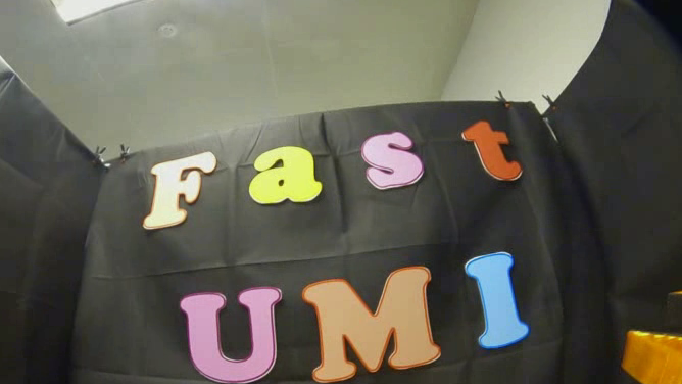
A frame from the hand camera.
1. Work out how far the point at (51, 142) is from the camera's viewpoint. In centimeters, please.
72.5 centimeters
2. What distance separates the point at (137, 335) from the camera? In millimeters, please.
676 millimeters
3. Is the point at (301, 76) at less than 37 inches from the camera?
Nope
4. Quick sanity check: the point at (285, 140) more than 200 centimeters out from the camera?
Nope
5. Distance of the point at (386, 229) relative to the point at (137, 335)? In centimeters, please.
77.7 centimeters
